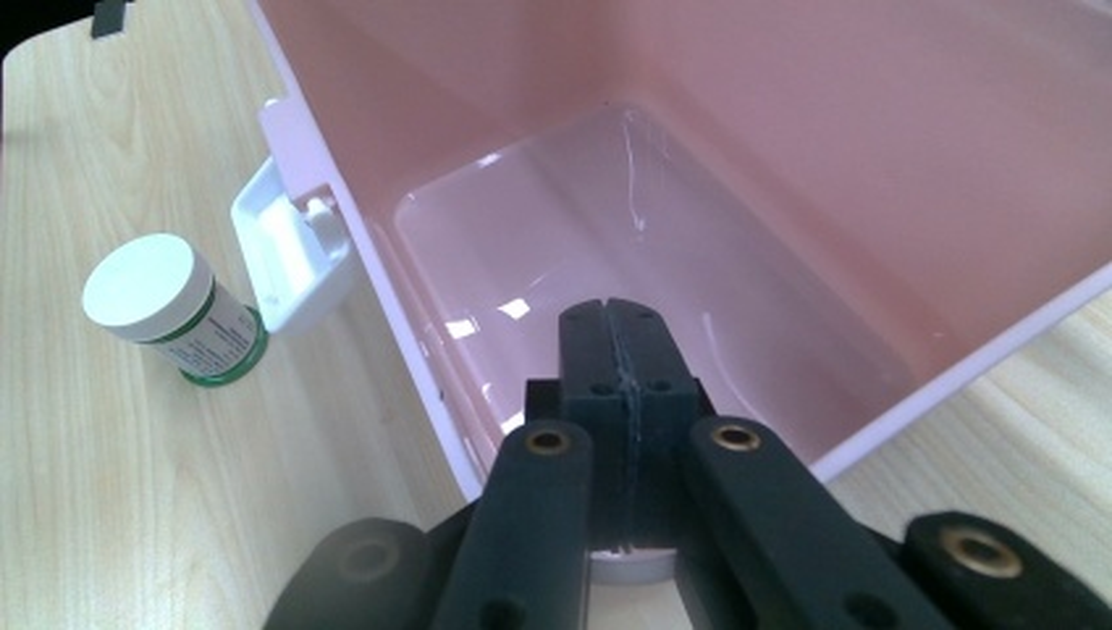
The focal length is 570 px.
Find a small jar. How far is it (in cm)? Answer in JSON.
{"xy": [156, 297], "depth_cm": 19.8}
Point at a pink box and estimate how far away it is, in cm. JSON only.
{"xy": [809, 171], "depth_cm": 22.4}
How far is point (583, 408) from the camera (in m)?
0.080
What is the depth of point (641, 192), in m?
0.264
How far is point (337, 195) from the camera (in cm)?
9.9
